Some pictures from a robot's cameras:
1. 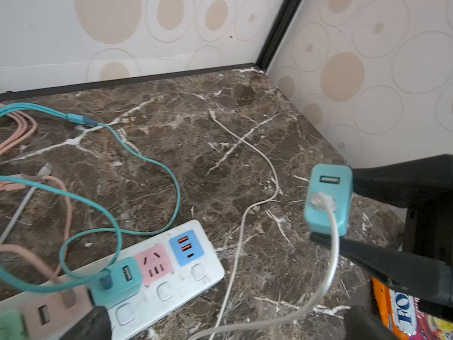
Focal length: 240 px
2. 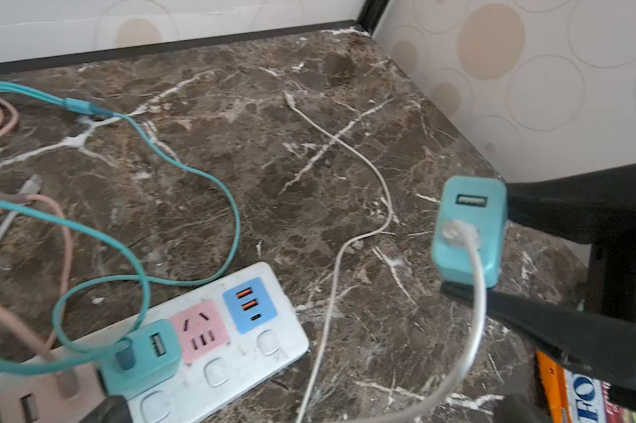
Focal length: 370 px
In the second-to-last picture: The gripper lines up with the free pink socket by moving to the left.
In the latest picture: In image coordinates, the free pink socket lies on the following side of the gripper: left.
